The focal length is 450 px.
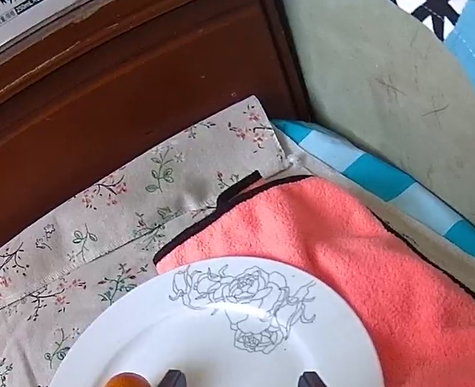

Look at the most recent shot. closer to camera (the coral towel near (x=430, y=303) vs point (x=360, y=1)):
The coral towel near (x=430, y=303).
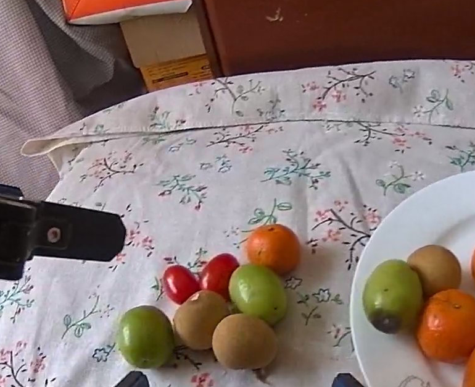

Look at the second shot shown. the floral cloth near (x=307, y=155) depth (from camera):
13.6 inches.
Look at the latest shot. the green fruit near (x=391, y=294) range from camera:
7.4 inches.
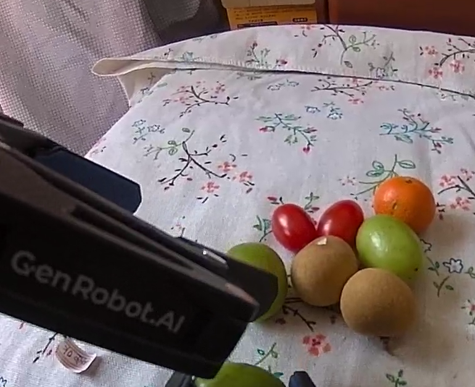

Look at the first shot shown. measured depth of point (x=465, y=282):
9.6 inches.
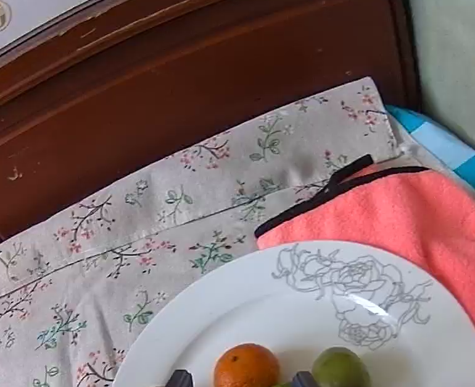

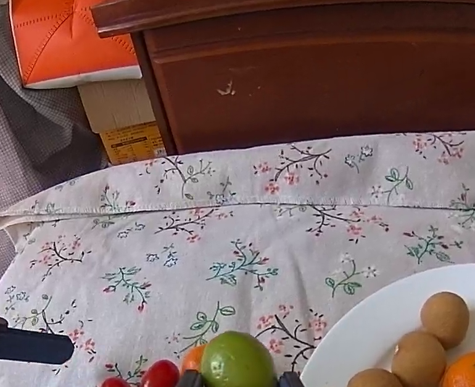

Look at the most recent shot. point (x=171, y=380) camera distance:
9.0 inches.
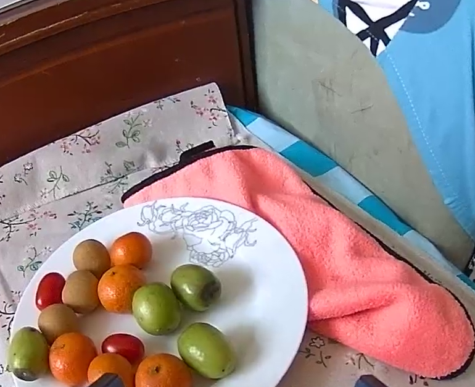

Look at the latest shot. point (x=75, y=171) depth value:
17.4 inches.
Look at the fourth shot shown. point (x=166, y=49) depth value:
14.2 inches.
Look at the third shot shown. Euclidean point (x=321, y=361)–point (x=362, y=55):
10.3 inches.
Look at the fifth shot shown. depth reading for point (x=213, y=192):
15.1 inches.
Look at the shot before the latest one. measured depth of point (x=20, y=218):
16.6 inches.
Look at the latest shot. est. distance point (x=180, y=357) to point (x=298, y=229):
4.8 inches.
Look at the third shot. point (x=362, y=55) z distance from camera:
13.8 inches.
